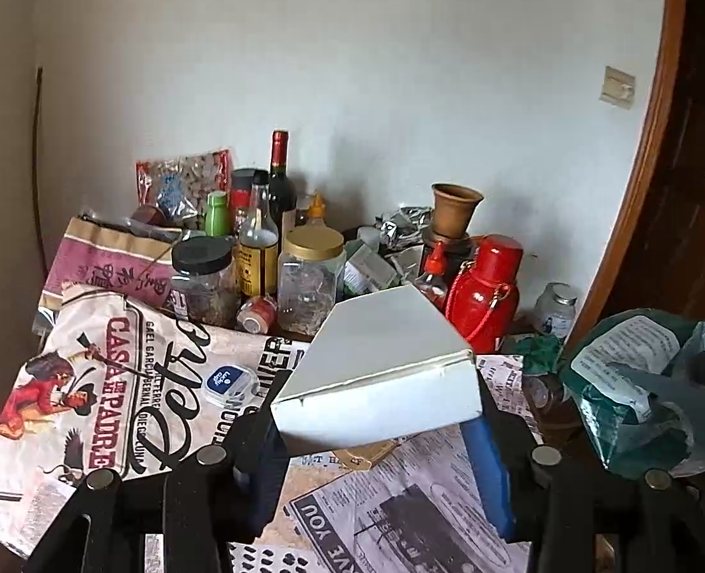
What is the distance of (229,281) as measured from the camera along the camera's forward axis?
56.6 cm

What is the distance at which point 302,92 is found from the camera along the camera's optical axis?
71.1 cm

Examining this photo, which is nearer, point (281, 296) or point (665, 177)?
point (281, 296)

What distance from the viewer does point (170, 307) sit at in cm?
57.3

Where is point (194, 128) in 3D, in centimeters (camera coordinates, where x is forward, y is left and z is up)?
(74.9, 34.4, 33.7)

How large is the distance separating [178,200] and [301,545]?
2.345 feet

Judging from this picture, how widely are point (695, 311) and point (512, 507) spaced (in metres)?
1.746

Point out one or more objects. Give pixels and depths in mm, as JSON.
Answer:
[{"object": "white box", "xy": [379, 374], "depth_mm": 96}, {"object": "newspaper-covered table", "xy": [379, 540], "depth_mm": 336}]

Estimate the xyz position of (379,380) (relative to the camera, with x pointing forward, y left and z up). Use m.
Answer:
(0.095, -0.006, -0.023)

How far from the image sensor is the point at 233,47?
66.2cm

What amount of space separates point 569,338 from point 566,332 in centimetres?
14.4

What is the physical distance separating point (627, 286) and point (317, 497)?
1776mm

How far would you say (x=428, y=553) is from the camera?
324 millimetres

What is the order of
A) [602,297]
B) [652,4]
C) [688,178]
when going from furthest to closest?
[688,178]
[602,297]
[652,4]

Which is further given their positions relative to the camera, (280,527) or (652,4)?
(652,4)

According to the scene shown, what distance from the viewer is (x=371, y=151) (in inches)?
30.26

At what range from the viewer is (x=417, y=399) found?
0.308 feet

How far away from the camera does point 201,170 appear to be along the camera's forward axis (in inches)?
30.73
